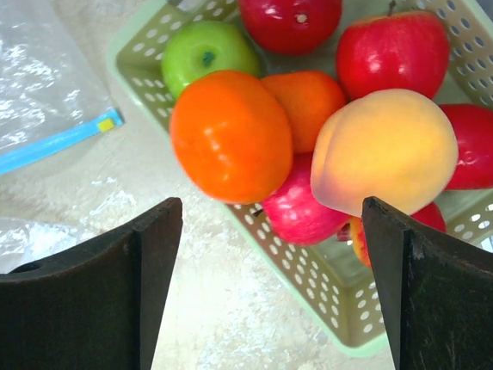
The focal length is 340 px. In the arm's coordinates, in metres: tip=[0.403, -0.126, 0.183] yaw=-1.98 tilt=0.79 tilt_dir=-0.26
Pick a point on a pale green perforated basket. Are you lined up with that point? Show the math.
Pale green perforated basket: pixel (311, 292)
Spot straight below the gripper: (289, 180)
Offset right in the picture ≈ 0.013 m
Offset up in the picture ≈ -0.093 m
Picture right, in the arm's axes = (cos(yaw), sin(yaw)) = (cos(-1.98), sin(-1.98)) = (-0.398, -0.917)
Picture up, in the arm's axes = (-sin(yaw), cos(yaw)) = (0.917, -0.398)
Move = offset right × picture right + offset up × picture up = 0.013 × (-0.398, -0.917) + (-0.093) × (0.917, -0.398) = (-0.090, 0.025) m
New position = tip + move = (0.403, -0.126) + (-0.090, 0.025) = (0.313, -0.101) m
Distance to move = √((-0.090)² + 0.025²) = 0.093 m
Lined up (within 0.02 m)? 0.093 ≥ 0.02, so no
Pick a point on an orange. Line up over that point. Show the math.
Orange: pixel (230, 133)
Spot straight below the gripper: (289, 180)
Offset right in the picture ≈ -0.027 m
Offset up in the picture ≈ 0.031 m
Picture right, in the arm's axes = (cos(yaw), sin(yaw)) = (cos(-1.98), sin(-1.98)) = (-0.398, -0.917)
Picture up, in the arm's axes = (-sin(yaw), cos(yaw)) = (0.917, -0.398)
Move = offset right × picture right + offset up × picture up = -0.027 × (-0.398, -0.917) + 0.031 × (0.917, -0.398) = (0.039, 0.012) m
New position = tip + move = (0.403, -0.126) + (0.039, 0.012) = (0.442, -0.114) m
Distance to move = √(0.039² + 0.012²) = 0.041 m
Lined up to begin with (within 0.02 m)? 0.041 ≥ 0.02, so no
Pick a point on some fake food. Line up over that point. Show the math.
Fake food: pixel (385, 151)
Spot straight below the gripper: (289, 180)
Offset right in the picture ≈ 0.055 m
Offset up in the picture ≈ 0.021 m
Picture right, in the arm's axes = (cos(yaw), sin(yaw)) = (cos(-1.98), sin(-1.98)) = (-0.398, -0.917)
Picture up, in the arm's axes = (-sin(yaw), cos(yaw)) = (0.917, -0.398)
Move = offset right × picture right + offset up × picture up = 0.055 × (-0.398, -0.917) + 0.021 × (0.917, -0.398) = (-0.003, -0.059) m
New position = tip + move = (0.403, -0.126) + (-0.003, -0.059) = (0.400, -0.185) m
Distance to move = √((-0.003)² + (-0.059)²) = 0.059 m
Lined up to begin with (within 0.02 m)? 0.059 ≥ 0.02, so no
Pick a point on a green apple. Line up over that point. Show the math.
Green apple: pixel (204, 56)
Spot straight below the gripper: (289, 180)
Offset right in the picture ≈ -0.063 m
Offset up in the picture ≈ 0.085 m
Picture right, in the arm's axes = (cos(yaw), sin(yaw)) = (cos(-1.98), sin(-1.98)) = (-0.398, -0.917)
Picture up, in the arm's axes = (-sin(yaw), cos(yaw)) = (0.917, -0.398)
Move = offset right × picture right + offset up × picture up = -0.063 × (-0.398, -0.917) + 0.085 × (0.917, -0.398) = (0.103, 0.024) m
New position = tip + move = (0.403, -0.126) + (0.103, 0.024) = (0.506, -0.102) m
Distance to move = √(0.103² + 0.024²) = 0.106 m
Lined up to begin with (within 0.02 m)? 0.106 ≥ 0.02, so no
